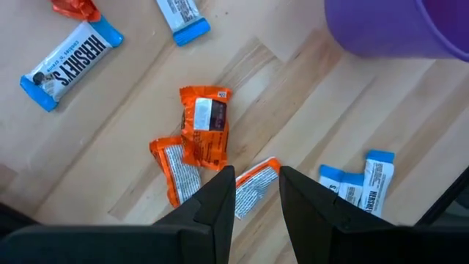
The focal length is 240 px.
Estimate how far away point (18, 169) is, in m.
0.22
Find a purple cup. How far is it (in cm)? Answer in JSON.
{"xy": [391, 28], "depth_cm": 16.2}
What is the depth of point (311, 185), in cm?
8.4
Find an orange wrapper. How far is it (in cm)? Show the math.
Pixel: (204, 99)
Endpoints: (205, 86), (205, 166)
Size in the image = 166 - 86 = 80 px
Physical size ~ 8.0 cm
Distance from the camera = focal length * physical size / size in the image = 240 * 8.0 / 80 = 24.0 cm
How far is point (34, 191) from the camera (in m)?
0.23
